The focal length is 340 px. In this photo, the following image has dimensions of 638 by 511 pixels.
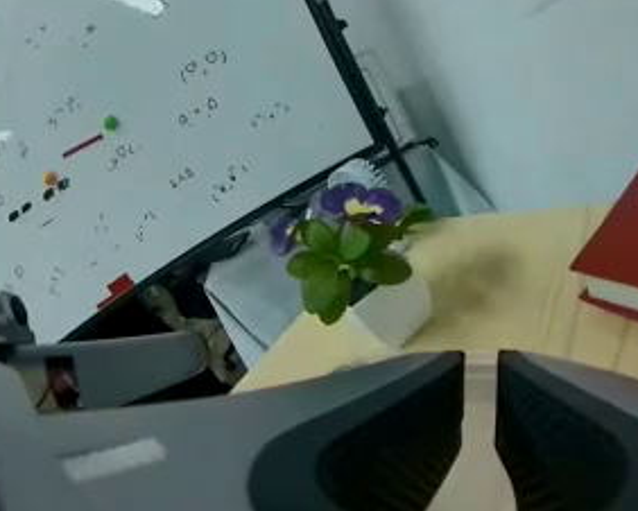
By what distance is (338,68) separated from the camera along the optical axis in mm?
631

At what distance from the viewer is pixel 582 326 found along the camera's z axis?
0.189 meters

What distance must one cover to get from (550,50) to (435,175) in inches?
17.58

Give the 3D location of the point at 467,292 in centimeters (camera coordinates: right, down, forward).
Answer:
(13.2, 3.9, 30.0)

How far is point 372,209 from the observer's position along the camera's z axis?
25.1 cm

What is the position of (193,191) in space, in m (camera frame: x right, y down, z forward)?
(-0.248, -0.116, 0.710)

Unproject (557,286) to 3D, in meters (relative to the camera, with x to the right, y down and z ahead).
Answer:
(0.183, 0.033, 0.229)

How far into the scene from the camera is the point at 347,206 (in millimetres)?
256

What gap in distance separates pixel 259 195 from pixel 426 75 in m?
0.486

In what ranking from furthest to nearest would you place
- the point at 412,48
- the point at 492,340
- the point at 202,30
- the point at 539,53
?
the point at 412,48
the point at 202,30
the point at 539,53
the point at 492,340

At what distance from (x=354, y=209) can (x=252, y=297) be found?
0.573 meters

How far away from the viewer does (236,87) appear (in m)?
0.644

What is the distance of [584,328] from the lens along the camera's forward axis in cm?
18.6

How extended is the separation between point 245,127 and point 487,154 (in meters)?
0.526

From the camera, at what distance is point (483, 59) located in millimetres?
509

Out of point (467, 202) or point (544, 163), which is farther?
point (467, 202)

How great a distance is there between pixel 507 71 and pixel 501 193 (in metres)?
0.357

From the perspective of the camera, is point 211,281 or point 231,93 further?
point 211,281

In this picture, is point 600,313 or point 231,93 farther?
point 231,93

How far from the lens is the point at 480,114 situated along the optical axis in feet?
2.041

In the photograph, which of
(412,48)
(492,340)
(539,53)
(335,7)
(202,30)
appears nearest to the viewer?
(492,340)

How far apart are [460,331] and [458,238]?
0.488 ft

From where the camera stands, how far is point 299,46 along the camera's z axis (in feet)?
2.023
